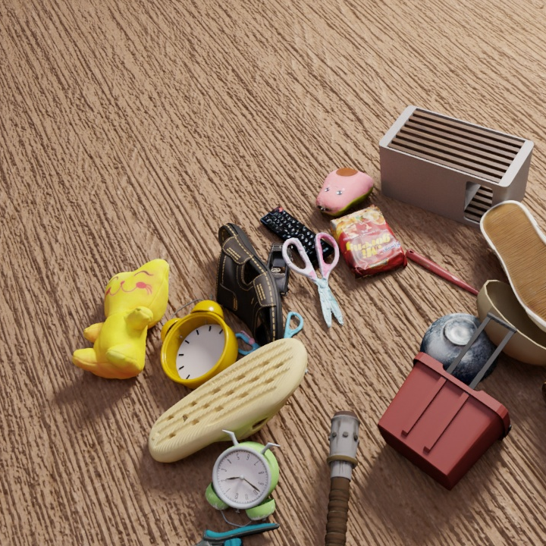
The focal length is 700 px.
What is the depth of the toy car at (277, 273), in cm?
113.1
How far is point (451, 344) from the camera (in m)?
0.98
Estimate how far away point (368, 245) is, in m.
1.14
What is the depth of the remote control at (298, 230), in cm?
118.9
